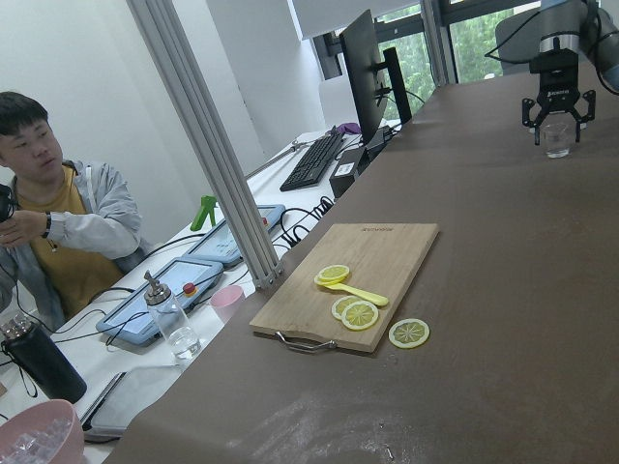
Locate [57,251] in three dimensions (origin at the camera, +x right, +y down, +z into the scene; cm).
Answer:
(-79.7, 5.5, 141.9)

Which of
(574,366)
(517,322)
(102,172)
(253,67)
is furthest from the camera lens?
(253,67)

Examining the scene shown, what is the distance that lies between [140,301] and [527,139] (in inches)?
41.42

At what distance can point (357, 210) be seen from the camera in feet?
3.47

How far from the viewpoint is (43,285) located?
143.3cm

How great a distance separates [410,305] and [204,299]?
0.59 meters

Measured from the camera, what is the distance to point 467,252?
2.584 ft

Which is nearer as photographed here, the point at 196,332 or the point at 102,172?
the point at 196,332

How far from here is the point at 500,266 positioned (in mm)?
730

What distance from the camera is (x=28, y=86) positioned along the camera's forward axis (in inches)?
90.69

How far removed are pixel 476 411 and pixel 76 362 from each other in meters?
0.94

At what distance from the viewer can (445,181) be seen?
1048 millimetres

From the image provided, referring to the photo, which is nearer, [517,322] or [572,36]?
[517,322]

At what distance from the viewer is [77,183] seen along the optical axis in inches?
55.50

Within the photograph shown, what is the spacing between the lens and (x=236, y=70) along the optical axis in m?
2.57

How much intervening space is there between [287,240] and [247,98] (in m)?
1.71

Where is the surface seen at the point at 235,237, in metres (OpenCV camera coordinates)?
(-0.138, 0.005, 0.834)

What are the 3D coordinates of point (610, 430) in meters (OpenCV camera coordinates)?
(0.307, 0.201, 0.456)

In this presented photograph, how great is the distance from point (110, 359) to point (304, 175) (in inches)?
34.09

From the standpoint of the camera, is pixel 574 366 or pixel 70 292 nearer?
pixel 574 366

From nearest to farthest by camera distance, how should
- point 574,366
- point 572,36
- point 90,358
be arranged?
point 574,366
point 572,36
point 90,358

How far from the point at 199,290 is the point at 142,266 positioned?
1.270 ft

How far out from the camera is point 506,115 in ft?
4.18
